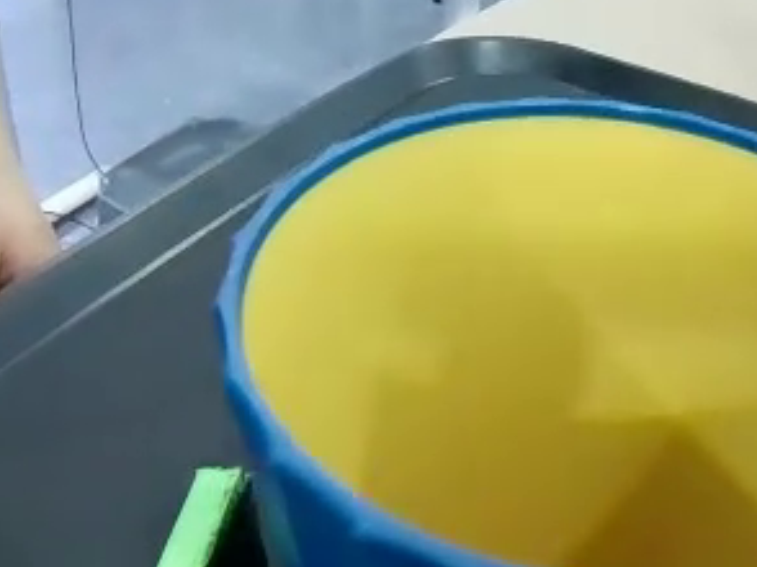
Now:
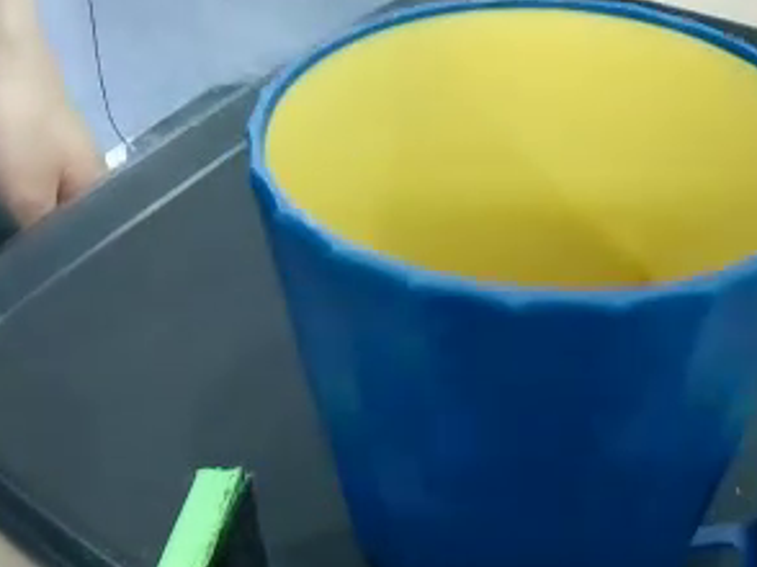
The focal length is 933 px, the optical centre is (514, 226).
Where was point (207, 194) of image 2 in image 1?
[174, 280]
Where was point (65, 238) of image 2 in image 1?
[10, 328]
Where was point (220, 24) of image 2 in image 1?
[201, 53]
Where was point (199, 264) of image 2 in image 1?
[164, 366]
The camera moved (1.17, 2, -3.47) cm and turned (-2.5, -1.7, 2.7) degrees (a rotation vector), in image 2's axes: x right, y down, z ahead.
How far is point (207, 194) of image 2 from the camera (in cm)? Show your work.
Same point in image 1: (174, 280)
Lens distortion: too large to triangulate
Depth ~ 30.7 cm
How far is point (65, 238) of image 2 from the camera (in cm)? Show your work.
Same point in image 1: (10, 328)
Lens distortion: too large to triangulate
Depth ~ 27.9 cm
